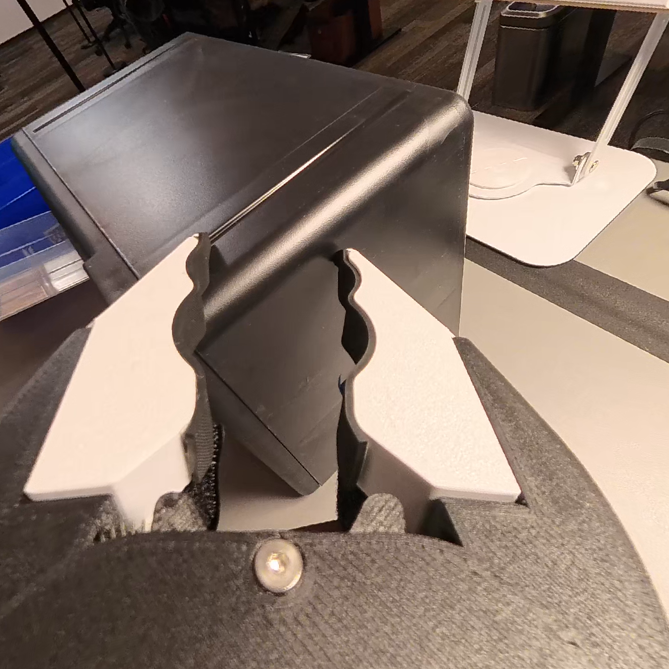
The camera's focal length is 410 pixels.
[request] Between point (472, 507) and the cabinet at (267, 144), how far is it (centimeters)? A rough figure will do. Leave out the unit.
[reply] 16
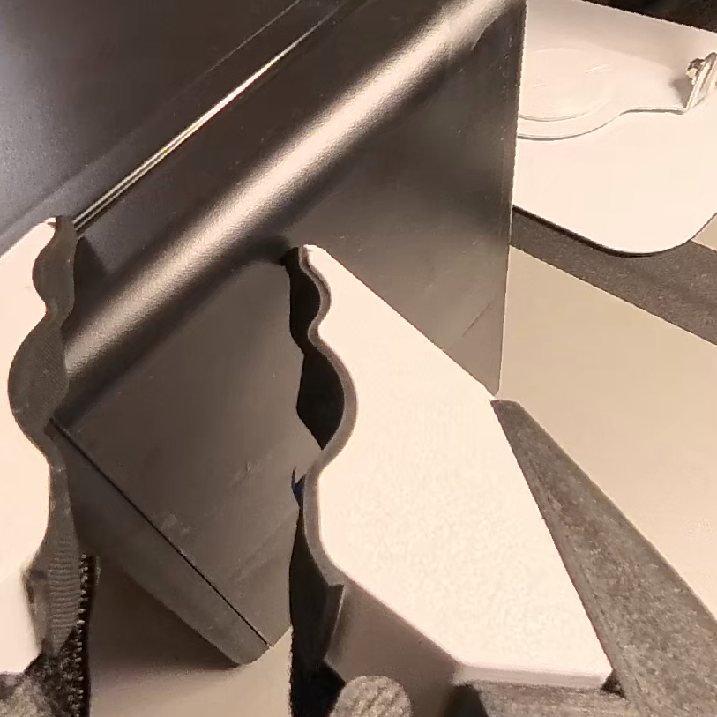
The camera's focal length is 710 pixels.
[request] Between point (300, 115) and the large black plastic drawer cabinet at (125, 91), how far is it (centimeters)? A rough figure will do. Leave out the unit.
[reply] 5
